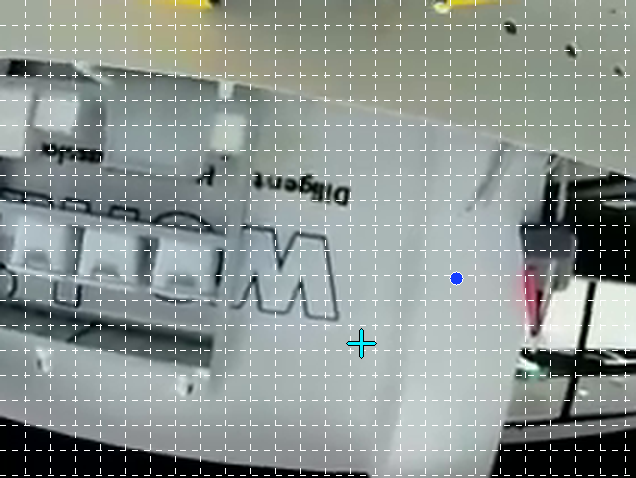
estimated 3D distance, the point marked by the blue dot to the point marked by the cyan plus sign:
2.1ft.
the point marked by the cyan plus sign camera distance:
8.7ft.
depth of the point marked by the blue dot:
8.0ft.
